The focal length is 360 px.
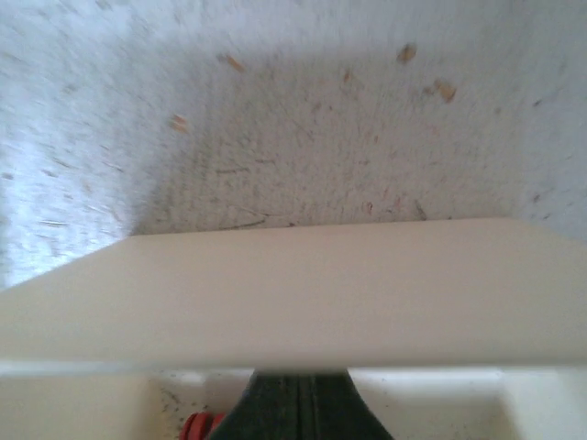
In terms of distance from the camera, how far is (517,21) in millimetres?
91

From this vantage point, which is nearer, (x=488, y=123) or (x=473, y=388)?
(x=488, y=123)

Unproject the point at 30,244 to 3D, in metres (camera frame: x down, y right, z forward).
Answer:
(0.009, -0.089, 0.120)

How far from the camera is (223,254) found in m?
0.09

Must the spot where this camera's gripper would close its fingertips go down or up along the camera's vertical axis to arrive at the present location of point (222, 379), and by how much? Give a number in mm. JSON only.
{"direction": "down", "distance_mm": 26}

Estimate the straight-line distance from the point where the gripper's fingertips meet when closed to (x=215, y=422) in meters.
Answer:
0.06

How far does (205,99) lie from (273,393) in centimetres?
7.9

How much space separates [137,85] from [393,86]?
0.07 m

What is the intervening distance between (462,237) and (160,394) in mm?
120

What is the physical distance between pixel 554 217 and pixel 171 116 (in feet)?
0.39

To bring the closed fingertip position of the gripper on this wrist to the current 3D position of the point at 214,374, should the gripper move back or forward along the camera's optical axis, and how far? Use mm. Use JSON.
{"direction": "forward", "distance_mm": 34}

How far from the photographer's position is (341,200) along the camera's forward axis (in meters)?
0.11

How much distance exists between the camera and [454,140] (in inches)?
3.96

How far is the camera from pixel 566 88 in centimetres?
9.5

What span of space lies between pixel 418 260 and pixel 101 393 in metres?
0.10

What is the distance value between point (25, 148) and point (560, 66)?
0.513 ft

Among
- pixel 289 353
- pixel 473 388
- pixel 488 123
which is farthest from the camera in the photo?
pixel 473 388

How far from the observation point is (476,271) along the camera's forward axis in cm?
6.7

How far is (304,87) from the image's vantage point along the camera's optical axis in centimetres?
9.9

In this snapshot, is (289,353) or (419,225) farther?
(419,225)

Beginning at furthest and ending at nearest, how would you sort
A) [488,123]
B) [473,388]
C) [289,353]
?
[473,388]
[488,123]
[289,353]

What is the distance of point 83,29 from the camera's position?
99mm

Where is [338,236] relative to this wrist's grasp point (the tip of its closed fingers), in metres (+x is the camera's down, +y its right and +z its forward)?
(-0.028, 0.012, 0.002)

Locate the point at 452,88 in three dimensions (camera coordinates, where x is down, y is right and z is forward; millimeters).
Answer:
(-36, 44, 97)

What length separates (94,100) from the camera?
0.10 metres

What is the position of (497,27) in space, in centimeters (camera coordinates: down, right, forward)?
(-5.0, 5.4, 9.2)
